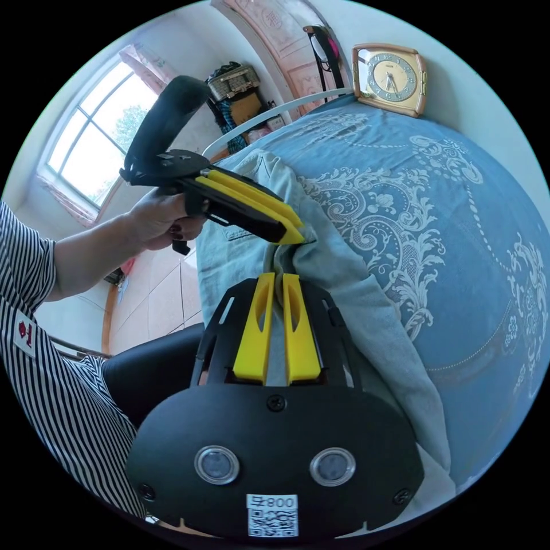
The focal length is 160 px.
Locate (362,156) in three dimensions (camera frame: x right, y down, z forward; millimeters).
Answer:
(282, -410, 400)

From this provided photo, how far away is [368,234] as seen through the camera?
1.005 feet

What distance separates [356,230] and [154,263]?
3.037m

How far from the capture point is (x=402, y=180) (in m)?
0.312

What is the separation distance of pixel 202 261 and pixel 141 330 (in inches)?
94.60

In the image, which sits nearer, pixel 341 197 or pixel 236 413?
pixel 236 413

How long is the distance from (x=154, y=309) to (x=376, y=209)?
8.273ft

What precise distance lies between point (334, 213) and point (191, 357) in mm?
481

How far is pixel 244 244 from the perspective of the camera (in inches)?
15.21

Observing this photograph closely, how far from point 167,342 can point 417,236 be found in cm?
62.9

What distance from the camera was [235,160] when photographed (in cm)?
69.9

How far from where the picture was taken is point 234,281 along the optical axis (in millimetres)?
356

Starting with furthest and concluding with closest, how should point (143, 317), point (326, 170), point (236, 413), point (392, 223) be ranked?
point (143, 317) > point (326, 170) > point (392, 223) > point (236, 413)

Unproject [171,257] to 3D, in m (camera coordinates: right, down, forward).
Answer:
(-1.606, -0.329, 2.112)

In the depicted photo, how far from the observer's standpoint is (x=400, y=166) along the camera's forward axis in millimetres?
329

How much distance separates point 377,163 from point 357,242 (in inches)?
12.56

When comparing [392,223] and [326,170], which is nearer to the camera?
[392,223]

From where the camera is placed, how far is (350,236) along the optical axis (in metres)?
0.320

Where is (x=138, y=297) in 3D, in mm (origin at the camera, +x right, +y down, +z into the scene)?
(-2406, 304, 2178)

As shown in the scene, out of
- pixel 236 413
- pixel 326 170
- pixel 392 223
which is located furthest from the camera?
pixel 326 170

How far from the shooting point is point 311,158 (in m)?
0.483

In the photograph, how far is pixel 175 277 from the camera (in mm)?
1864
